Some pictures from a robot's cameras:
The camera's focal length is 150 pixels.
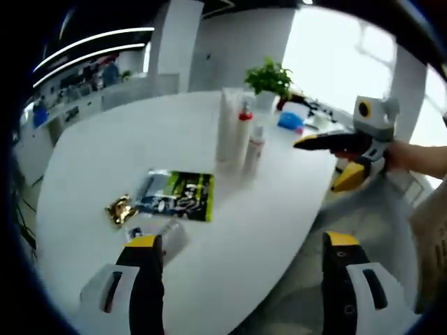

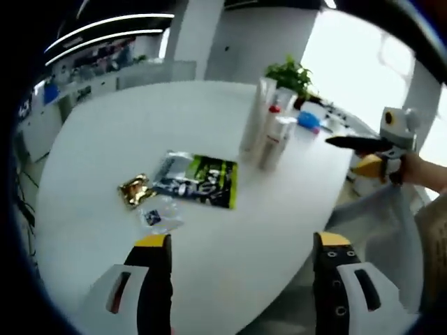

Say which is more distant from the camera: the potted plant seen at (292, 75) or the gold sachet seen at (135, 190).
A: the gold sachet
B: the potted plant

B

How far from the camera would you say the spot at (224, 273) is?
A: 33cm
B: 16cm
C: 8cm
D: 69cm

B

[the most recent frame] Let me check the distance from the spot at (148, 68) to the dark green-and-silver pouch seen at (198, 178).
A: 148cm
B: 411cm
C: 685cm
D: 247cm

A

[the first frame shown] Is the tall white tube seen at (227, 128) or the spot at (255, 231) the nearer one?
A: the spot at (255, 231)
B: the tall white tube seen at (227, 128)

A

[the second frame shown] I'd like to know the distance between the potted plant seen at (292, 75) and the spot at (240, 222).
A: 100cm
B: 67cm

A

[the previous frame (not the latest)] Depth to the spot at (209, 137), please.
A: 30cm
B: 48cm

B

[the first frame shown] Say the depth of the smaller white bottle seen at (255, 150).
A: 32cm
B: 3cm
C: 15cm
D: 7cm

A

